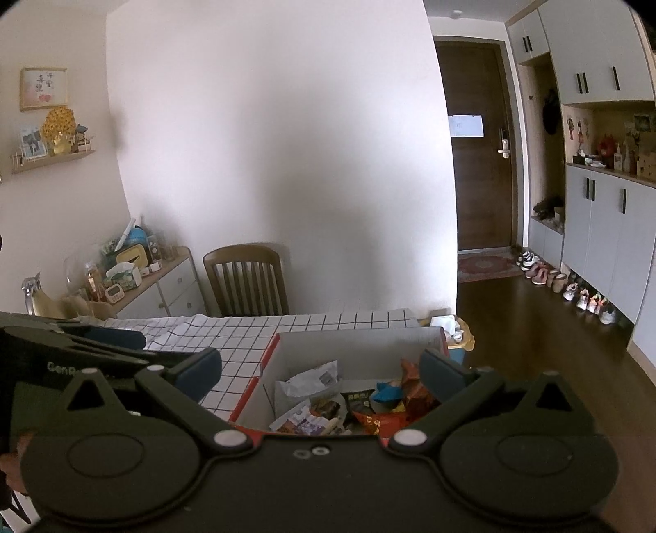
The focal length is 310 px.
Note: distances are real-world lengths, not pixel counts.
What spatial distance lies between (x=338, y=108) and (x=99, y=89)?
52.45 inches

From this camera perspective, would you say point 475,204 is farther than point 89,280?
Yes

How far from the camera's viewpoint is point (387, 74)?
1.016m

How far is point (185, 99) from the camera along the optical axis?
1151mm

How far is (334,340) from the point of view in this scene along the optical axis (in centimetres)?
50.6

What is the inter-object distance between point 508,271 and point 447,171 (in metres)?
1.673

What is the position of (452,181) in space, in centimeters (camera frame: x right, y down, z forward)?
(54.7, -42.3, 116.7)

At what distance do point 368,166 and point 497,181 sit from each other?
206.5 cm

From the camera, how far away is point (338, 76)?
1.047 metres

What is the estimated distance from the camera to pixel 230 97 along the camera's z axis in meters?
1.134

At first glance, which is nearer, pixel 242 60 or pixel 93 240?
pixel 242 60

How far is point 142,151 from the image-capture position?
128.0 cm

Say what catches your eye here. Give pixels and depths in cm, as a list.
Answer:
- white sideboard (164, 289): 124.4 cm
- wooden chair (247, 278): 145.4 cm

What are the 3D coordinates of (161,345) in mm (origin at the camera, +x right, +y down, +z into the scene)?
(-436, 174, 733)

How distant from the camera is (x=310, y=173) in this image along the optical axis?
4.079ft

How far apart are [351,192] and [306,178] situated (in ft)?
0.667

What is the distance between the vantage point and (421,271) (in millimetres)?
1358
